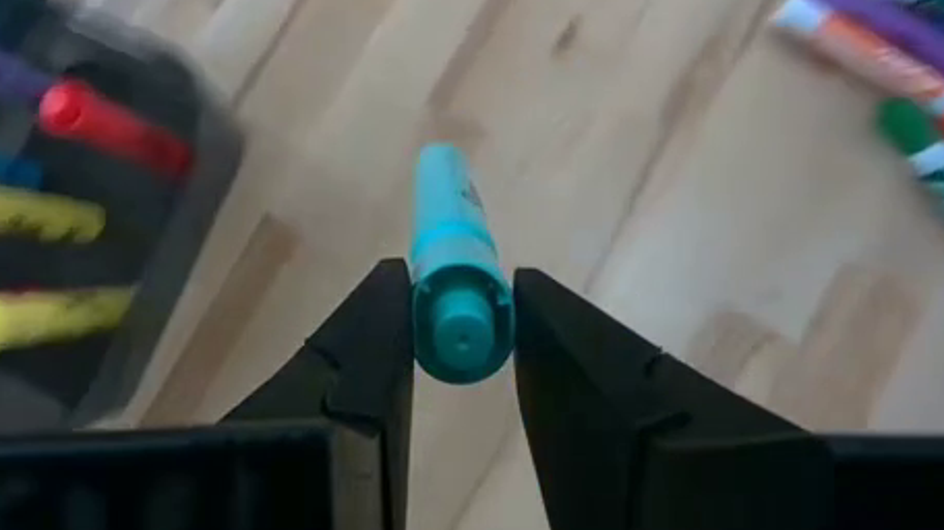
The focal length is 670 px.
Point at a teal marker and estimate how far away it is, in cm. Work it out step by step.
Location: (460, 286)
Opposite edges: (410, 266), (497, 262)
Apparent span = √((497 − 410)² + (266 − 262)²) = 87 px
Actual span ≈ 1.4 cm
Depth = focal length × actual span ÷ apparent span = 670 × 1.4 ÷ 87 = 10.8 cm
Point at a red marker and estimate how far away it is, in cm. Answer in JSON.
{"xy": [83, 119], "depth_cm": 25.3}
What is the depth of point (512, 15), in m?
0.365
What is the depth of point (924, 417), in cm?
31.3
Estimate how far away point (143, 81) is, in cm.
37.8
